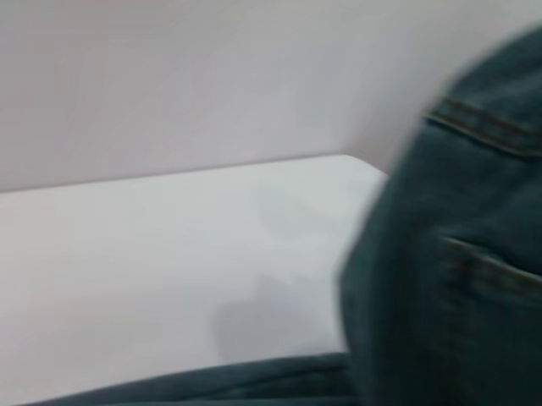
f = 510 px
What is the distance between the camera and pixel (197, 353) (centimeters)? 27 centimeters.
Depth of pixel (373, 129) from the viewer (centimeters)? 70 centimeters.
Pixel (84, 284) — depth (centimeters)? 29 centimeters.
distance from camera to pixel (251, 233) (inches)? 16 inches.
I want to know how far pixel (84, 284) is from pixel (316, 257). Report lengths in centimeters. 18 centimeters.
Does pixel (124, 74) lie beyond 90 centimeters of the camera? Nope.
